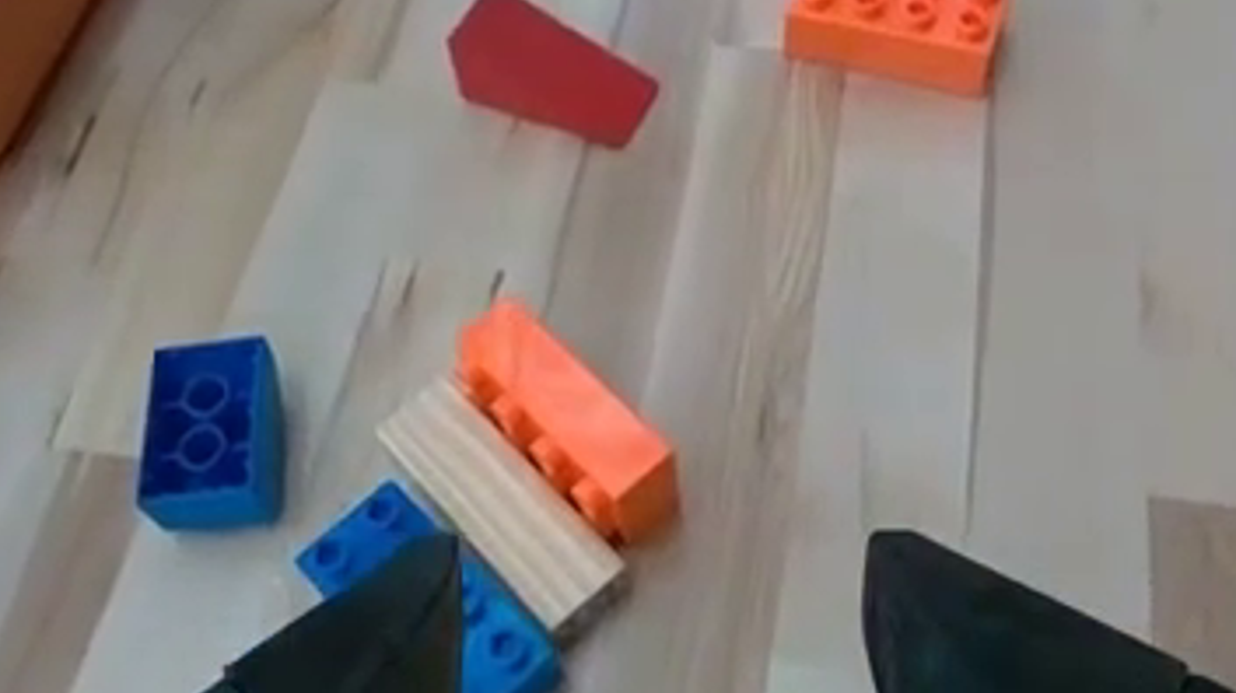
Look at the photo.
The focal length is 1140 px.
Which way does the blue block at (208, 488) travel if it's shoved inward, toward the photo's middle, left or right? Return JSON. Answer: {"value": "right"}
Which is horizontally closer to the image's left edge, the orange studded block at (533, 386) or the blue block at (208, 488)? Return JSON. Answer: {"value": "the blue block"}
